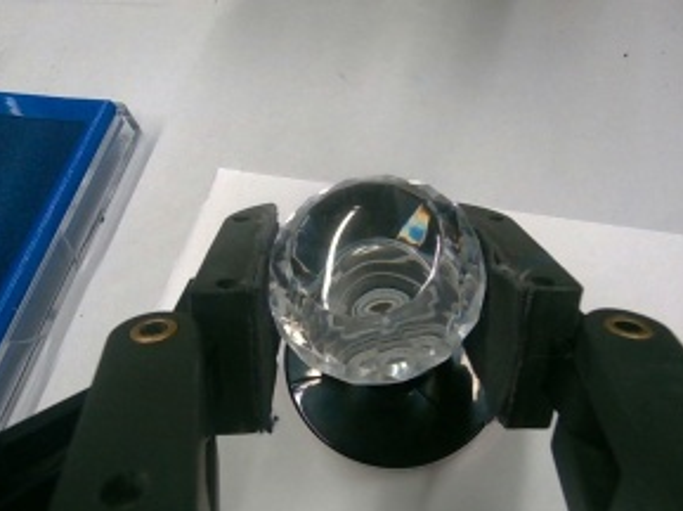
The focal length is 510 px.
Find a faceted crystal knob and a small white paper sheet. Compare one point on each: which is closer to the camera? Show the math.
Faceted crystal knob: at (417, 266), depth ~ 8.4 cm
Small white paper sheet: at (317, 509), depth ~ 12.5 cm
Comparison: 8.4 < 12.5
Answer: faceted crystal knob
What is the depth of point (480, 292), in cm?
8.4
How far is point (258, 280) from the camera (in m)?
0.080
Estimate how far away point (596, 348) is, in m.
0.070
